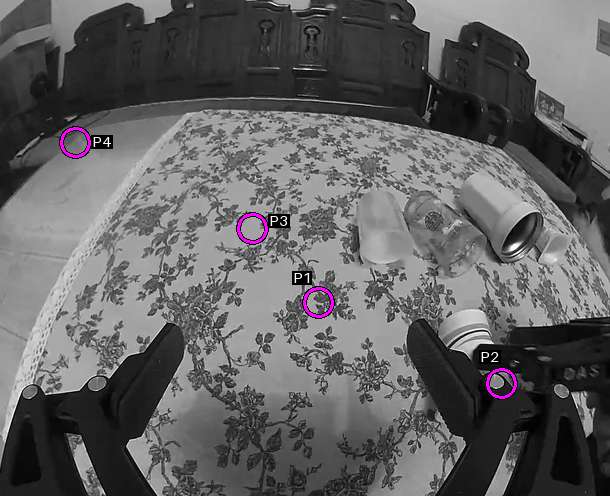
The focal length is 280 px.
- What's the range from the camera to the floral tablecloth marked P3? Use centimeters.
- 33.4 centimeters
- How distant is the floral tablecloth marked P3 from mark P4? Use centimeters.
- 69.3 centimeters
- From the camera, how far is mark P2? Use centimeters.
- 6.3 centimeters
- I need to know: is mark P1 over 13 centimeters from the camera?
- yes
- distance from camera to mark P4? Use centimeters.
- 55.3 centimeters
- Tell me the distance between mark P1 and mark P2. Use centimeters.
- 20.9 centimeters
